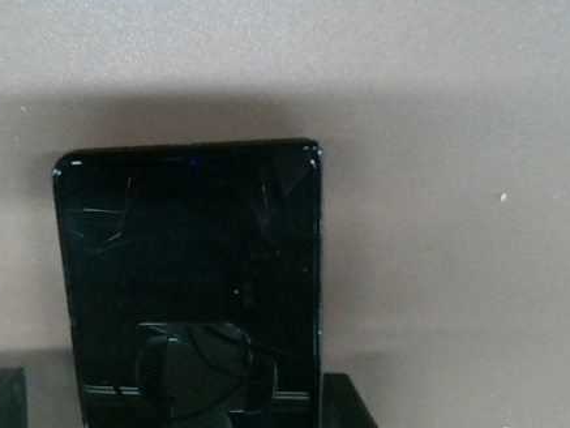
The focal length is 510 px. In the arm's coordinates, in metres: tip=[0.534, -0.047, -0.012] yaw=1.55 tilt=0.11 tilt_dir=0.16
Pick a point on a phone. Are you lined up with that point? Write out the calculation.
Phone: at (189, 303)
Where the gripper would land: (178, 384)
Offset right in the picture ≈ 0.005 m
Offset up in the picture ≈ 0.037 m
Picture right, in the arm's axes = (cos(yaw), sin(yaw)) = (cos(1.55), sin(1.55)) = (0.021, 1.000)
Picture up, in the arm's axes = (-sin(yaw), cos(yaw)) = (-1.000, 0.021)
Move = offset right · picture right + offset up · picture up = 0.005 · (0.021, 1.000) + 0.037 · (-1.000, 0.021) = (-0.037, 0.006) m
Goal = tip + move = (0.534, -0.047) + (-0.037, 0.006) = (0.497, -0.041) m
Length of the move = √((-0.037)² + 0.006²) = 0.037 m
Lined up (within 0.02 m)? 0.037 ≥ 0.02, so no
